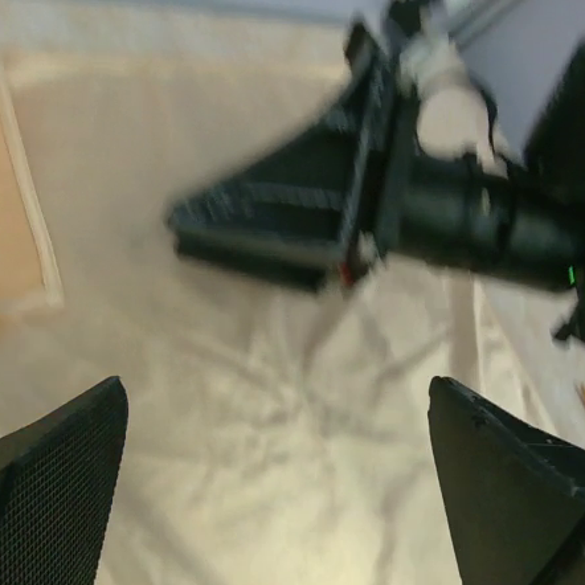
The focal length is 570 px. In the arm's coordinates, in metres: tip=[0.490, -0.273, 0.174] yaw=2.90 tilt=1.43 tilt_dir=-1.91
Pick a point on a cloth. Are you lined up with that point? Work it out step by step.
Cloth: pixel (278, 528)
Where the gripper would land if it went straight down: (96, 499)
Gap right in the picture ≈ 0.099 m
Gap up in the picture ≈ -0.002 m
Picture right, in the arm's axes = (cos(yaw), sin(yaw)) = (cos(2.90), sin(2.90)) = (-0.971, 0.239)
Picture up, in the arm's axes = (-sin(yaw), cos(yaw)) = (-0.239, -0.971)
Move = gap right × picture right + gap up × picture up = 0.099 × (-0.971, 0.239) + (-0.002) × (-0.239, -0.971) = (-0.096, 0.026) m
New position = tip + move = (0.490, -0.273) + (-0.096, 0.026) = (0.394, -0.247) m
Length of the move = √((-0.096)² + 0.026²) = 0.099 m
Lined up (within 0.02 m)? 0.099 ≥ 0.02, so no
